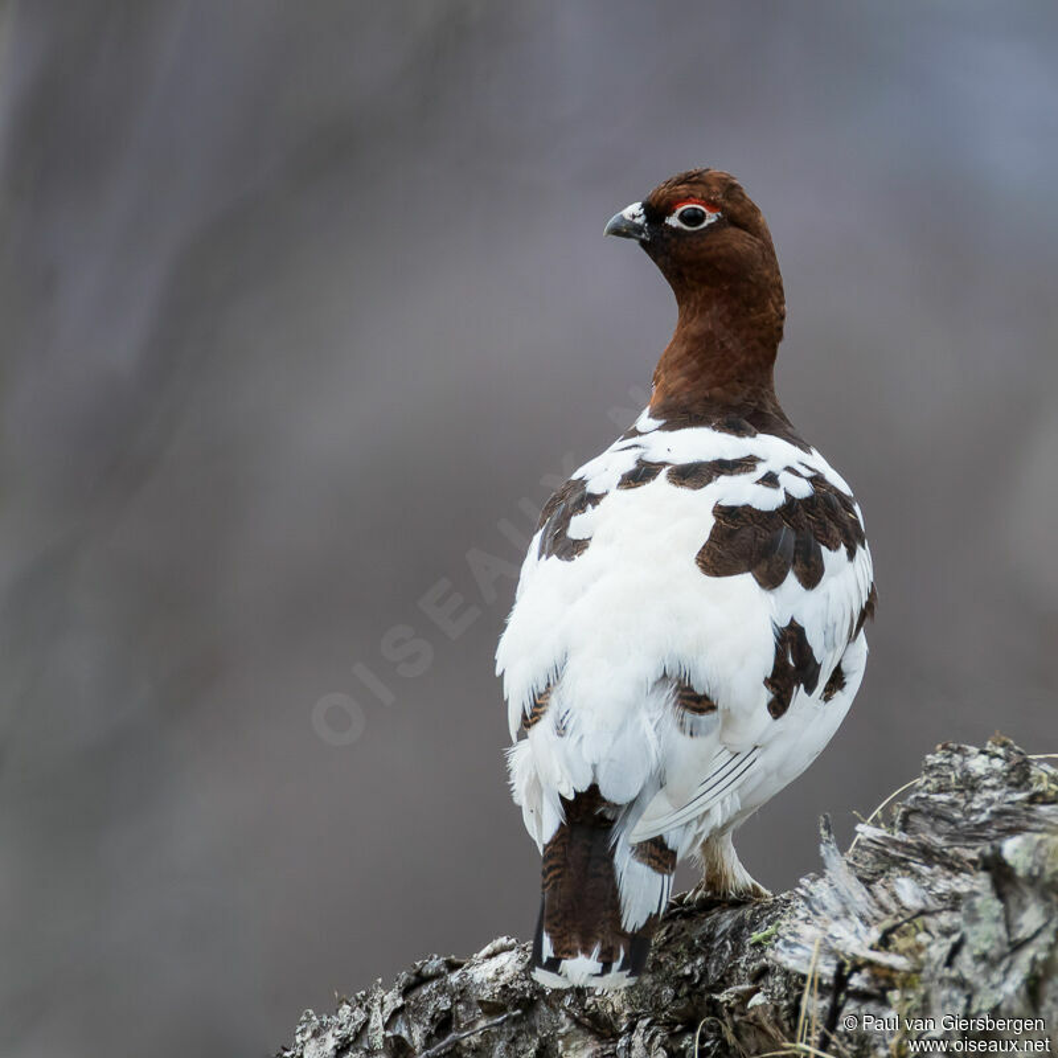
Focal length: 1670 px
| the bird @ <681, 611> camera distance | 70.2 centimeters |
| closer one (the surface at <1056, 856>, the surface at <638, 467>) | the surface at <1056, 856> |
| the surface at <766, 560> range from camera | 73.3 centimeters |
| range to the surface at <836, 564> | 75.7 centimeters |
